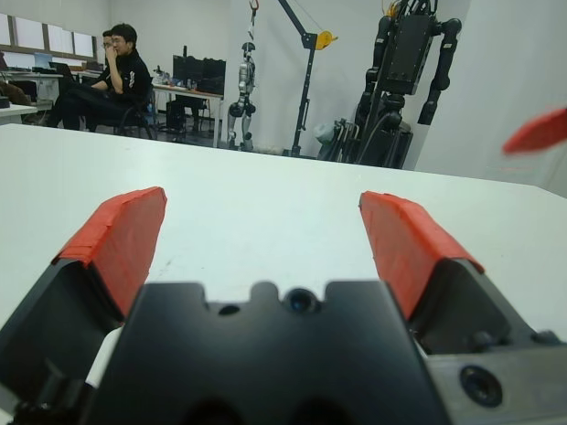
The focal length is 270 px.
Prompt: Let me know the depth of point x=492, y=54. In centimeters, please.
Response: About 222.9 centimeters.

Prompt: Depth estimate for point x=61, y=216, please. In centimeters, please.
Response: About 28.8 centimeters.

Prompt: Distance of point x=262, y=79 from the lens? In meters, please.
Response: About 2.523 meters.

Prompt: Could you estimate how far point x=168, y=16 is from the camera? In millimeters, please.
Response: About 3356 millimeters.

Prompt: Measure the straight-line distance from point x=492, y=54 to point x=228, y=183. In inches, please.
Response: About 106.4 inches.

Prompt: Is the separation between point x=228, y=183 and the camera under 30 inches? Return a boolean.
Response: True

